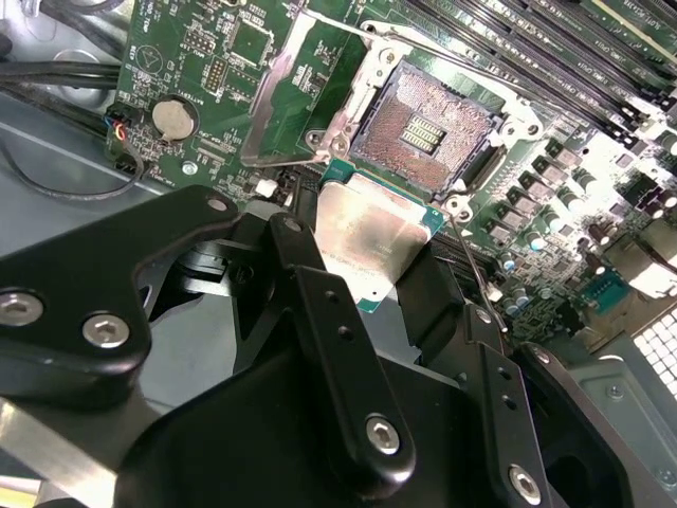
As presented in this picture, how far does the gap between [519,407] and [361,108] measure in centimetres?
15.0

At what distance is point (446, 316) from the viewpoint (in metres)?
0.129

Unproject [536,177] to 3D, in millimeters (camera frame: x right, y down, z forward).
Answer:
(106, -39, 221)

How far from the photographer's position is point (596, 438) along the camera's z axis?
0.308ft

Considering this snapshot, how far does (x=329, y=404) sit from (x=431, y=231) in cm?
10.0

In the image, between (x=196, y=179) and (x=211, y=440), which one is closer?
(x=211, y=440)

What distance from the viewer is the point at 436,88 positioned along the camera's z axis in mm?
196

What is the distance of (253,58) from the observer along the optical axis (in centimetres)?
19.2

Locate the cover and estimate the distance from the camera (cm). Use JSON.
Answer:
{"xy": [278, 76], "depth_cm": 19.6}

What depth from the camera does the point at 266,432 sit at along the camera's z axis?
0.214ft

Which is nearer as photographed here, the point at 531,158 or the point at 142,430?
the point at 142,430

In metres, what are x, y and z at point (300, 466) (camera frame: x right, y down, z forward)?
(-0.005, 0.032, 0.063)

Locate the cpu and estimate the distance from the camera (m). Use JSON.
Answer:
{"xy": [366, 229], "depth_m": 0.151}

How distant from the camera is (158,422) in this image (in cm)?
6.3

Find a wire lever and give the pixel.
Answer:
[472, 261]

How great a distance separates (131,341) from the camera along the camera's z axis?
0.064 meters

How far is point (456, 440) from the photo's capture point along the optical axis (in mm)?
81

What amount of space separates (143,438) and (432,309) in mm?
95

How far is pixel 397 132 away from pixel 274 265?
0.426 ft
